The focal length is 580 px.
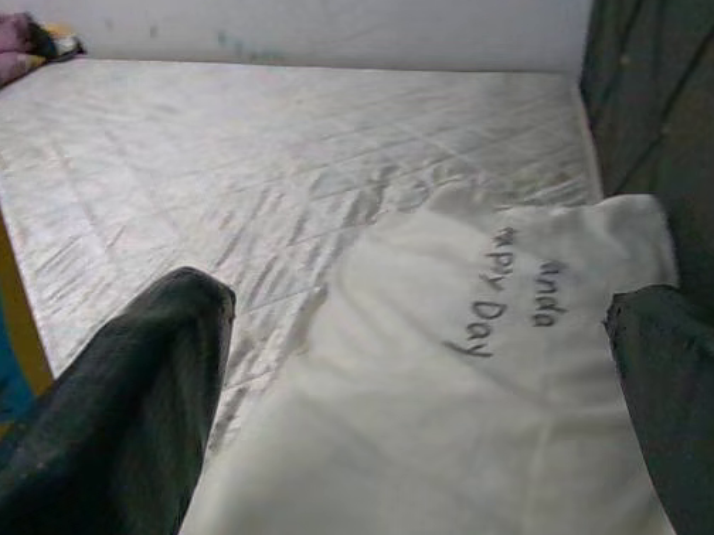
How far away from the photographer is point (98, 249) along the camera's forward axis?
802mm

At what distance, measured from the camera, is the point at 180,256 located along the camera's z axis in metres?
0.774

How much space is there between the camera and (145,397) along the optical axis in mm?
66

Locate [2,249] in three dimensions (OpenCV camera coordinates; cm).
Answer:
(-16.0, -0.8, 26.6)

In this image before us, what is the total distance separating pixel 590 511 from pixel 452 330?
14.1cm

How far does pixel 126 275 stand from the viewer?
0.749m

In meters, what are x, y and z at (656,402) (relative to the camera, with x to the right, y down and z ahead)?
(0.046, 0.021, 0.085)

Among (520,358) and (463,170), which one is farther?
(463,170)

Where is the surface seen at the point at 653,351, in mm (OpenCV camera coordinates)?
(46, 13, 87)

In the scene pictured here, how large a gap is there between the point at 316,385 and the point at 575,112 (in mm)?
878

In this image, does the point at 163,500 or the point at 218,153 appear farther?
the point at 218,153

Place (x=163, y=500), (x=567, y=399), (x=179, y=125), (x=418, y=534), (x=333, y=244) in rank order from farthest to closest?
(x=179, y=125), (x=333, y=244), (x=567, y=399), (x=418, y=534), (x=163, y=500)

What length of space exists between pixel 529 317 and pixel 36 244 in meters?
0.713

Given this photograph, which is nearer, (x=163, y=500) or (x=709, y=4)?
(x=163, y=500)

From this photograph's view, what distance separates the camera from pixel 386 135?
104.5 cm

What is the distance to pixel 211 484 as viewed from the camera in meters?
0.374

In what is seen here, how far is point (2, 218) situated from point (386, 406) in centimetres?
22.5

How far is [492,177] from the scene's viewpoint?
0.896 m

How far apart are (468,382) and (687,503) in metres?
0.279

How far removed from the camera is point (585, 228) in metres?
0.498

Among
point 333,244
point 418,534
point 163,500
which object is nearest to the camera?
point 163,500

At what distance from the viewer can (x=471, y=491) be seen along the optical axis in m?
0.298
